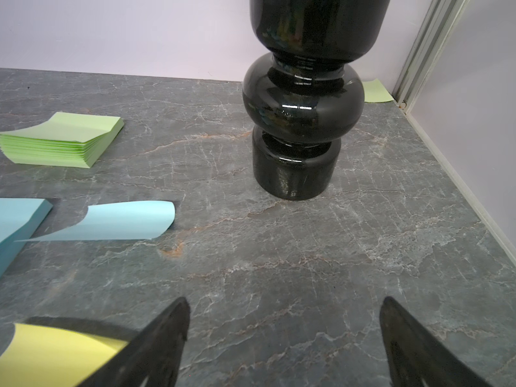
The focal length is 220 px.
fingertips to the yellow page at pixel <44, 352>, forward component along the gripper's axis only? Give it in centimeters. Reply in plain English.
In the pointing direction, the distance still to close between the jaws and the yellow page at pixel <44, 352> is 1.3 cm.

Does the end effector need a leftward or rightward shift to align with the yellow page at pixel <44, 352>? Reply in plain English.
The side of the gripper that the yellow page at pixel <44, 352> is on is the left.

Horizontally speaking, is the green page at pixel <377, 91> right of the tool tip? Return a boolean.
true

Project the fingertip-to-green page at pixel <377, 91> vector onto the approach axis: how long is it? Give it in centimeters. Reply in plain English.
The approach-axis offset between the TCP and the green page at pixel <377, 91> is 36.7 cm.

